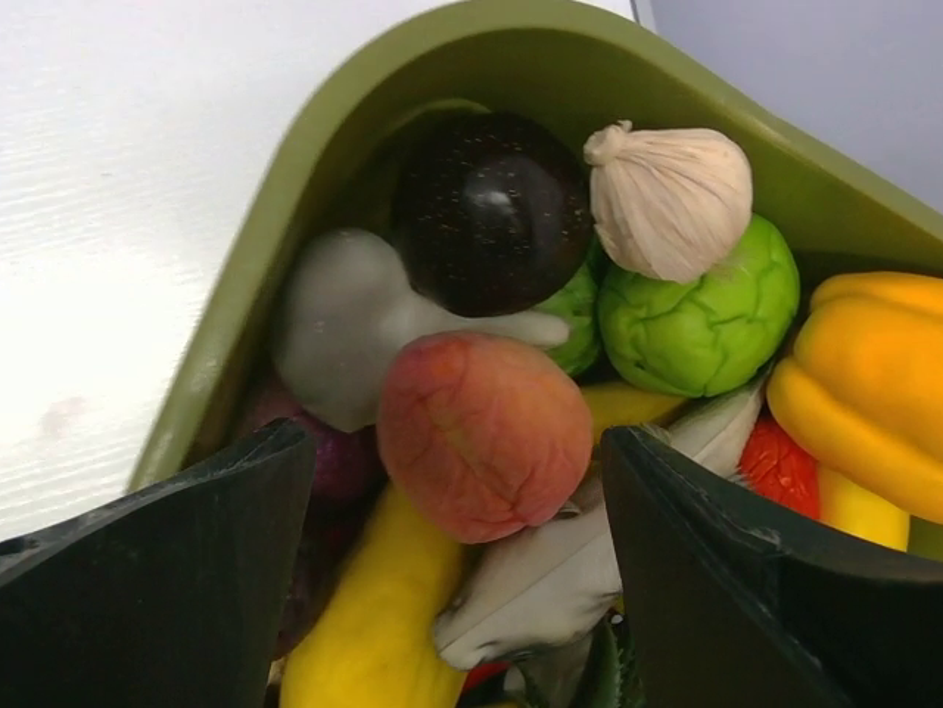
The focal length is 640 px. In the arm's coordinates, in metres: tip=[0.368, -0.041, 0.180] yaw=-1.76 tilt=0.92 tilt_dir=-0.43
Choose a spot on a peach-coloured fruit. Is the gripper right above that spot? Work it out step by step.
Peach-coloured fruit: pixel (482, 431)
Going straight down, the gripper lands at: (426, 418)
Error right in the image ≈ 0.014 m
Error up in the image ≈ -0.003 m
Image right, in the arm's axes = (cos(yaw), sin(yaw)) = (cos(-1.76), sin(-1.76)) = (-0.188, -0.982)
Image up, in the arm's axes = (-sin(yaw), cos(yaw)) = (0.982, -0.188)
Move = error right * image right + error up * image up = 0.014 * (-0.188, -0.982) + (-0.003) * (0.982, -0.188) = (-0.006, -0.013) m
Goal = tip + move = (0.368, -0.041) + (-0.006, -0.013) = (0.362, -0.054) m
Distance to move = sqrt((-0.006)^2 + (-0.013)^2) = 0.014 m
Lined up (within 0.02 m)? 0.014 < 0.02, so yes
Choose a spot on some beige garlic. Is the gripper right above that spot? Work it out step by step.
Beige garlic: pixel (668, 193)
Going straight down, the gripper lands at: (426, 418)
Error right in the image ≈ 0.059 m
Error up in the image ≈ 0.061 m
Image right, in the arm's axes = (cos(yaw), sin(yaw)) = (cos(-1.76), sin(-1.76)) = (-0.188, -0.982)
Image up, in the arm's axes = (-sin(yaw), cos(yaw)) = (0.982, -0.188)
Move = error right * image right + error up * image up = 0.059 * (-0.188, -0.982) + 0.061 * (0.982, -0.188) = (0.049, -0.069) m
Goal = tip + move = (0.368, -0.041) + (0.049, -0.069) = (0.417, -0.110) m
Distance to move = sqrt(0.049^2 + (-0.069)^2) = 0.085 m
Lined up (within 0.02 m)? 0.085 >= 0.02, so no
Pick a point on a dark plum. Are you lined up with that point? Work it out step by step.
Dark plum: pixel (492, 214)
Going straight down, the gripper lands at: (426, 418)
Error right in the image ≈ 0.019 m
Error up in the image ≈ 0.058 m
Image right, in the arm's axes = (cos(yaw), sin(yaw)) = (cos(-1.76), sin(-1.76)) = (-0.188, -0.982)
Image up, in the arm's axes = (-sin(yaw), cos(yaw)) = (0.982, -0.188)
Move = error right * image right + error up * image up = 0.019 * (-0.188, -0.982) + 0.058 * (0.982, -0.188) = (0.053, -0.030) m
Goal = tip + move = (0.368, -0.041) + (0.053, -0.030) = (0.421, -0.071) m
Distance to move = sqrt(0.053^2 + (-0.030)^2) = 0.061 m
Lined up (within 0.02 m)? 0.061 >= 0.02, so no
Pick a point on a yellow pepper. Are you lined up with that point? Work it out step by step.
Yellow pepper: pixel (942, 390)
Going straight down, the gripper lands at: (426, 418)
Error right in the image ≈ 0.139 m
Error up in the image ≈ 0.009 m
Image right, in the arm's axes = (cos(yaw), sin(yaw)) = (cos(-1.76), sin(-1.76)) = (-0.188, -0.982)
Image up, in the arm's axes = (-sin(yaw), cos(yaw)) = (0.982, -0.188)
Move = error right * image right + error up * image up = 0.139 * (-0.188, -0.982) + 0.009 * (0.982, -0.188) = (-0.017, -0.138) m
Goal = tip + move = (0.368, -0.041) + (-0.017, -0.138) = (0.351, -0.179) m
Distance to move = sqrt((-0.017)^2 + (-0.138)^2) = 0.139 m
Lined up (within 0.02 m)? 0.139 >= 0.02, so no
